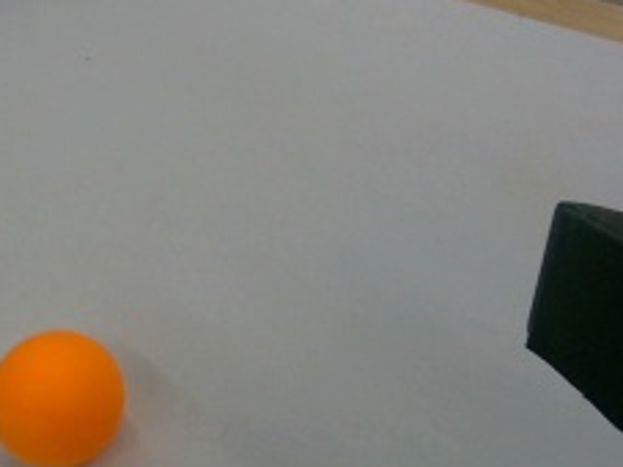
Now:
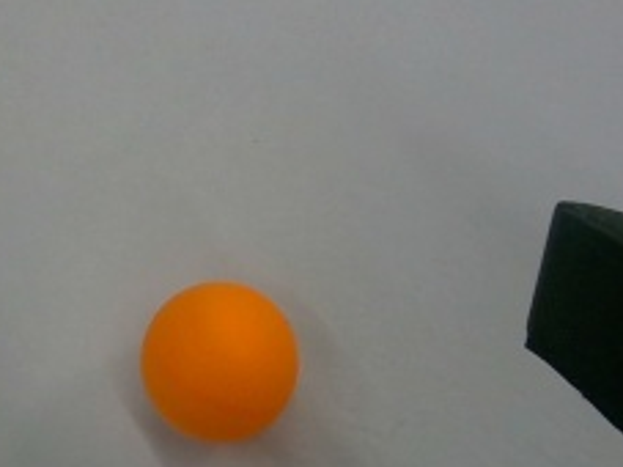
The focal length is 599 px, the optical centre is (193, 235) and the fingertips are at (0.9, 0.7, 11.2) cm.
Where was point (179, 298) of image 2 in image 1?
[18, 346]
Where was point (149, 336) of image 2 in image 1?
out of view
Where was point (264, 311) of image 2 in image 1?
[91, 348]
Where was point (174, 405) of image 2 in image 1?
[18, 436]
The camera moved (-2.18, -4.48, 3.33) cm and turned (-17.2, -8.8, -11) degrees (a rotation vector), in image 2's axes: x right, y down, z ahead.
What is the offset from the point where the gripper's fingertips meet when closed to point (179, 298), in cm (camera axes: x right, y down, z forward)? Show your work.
Match in image 1: (18, 346)
Lens distortion: small
Corrected for the turn = (18, 346) rotated by (17.2, 8.8, 11) degrees = (115, 139)
Disparity in y = 139 − 298 = -159 px
Pixels from centre = 139 − 235 = -96 px
Depth = (focal length × move down − pixels from centre × move ahead) ÷ disparity = (599 × (-4.48) − (-96) × 3.33) ÷ (-159) = (-2683.52 − (-319.68)) ÷ (-159) = -2363.84 ÷ (-159) = 14.9 cm
Right of the camera = (x − centre x) × depth ÷ focal length = (179 − 193) × 14.9 ÷ 599 = -0.3 cm
Down from the camera = (y − centre y) × depth ÷ focal length = (298 − 235) × 14.9 ÷ 599 = 1.6 cm
From the fingertips = (right, down, depth) − fingertips = (-0.3, 1.6, 14.9) − (0.9, 0.7, 11.2) = (-1.2, 0.9, 3.7) cm
Would the fingertips close on that exact spot? no
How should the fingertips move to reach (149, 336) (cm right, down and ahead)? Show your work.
Match in image 1: out of view, so can't triangulate
Depth by eye ≈ 15.1 cm
Right of the camera = (x − centre x) × depth ÷ focal length = (149 − 193) × 15.1 ÷ 599 = -1.1 cm
Down from the camera = (y − centre y) × depth ÷ focal length = (336 − 235) × 15.1 ÷ 599 = 2.5 cm
From the fingertips = (right, down, depth) − fingertips = (-1.1, 2.5, 15.1) − (0.9, 0.7, 11.2) = (-2.0, 1.8, 3.9) cm
Would the fingertips close on that exact spot? no
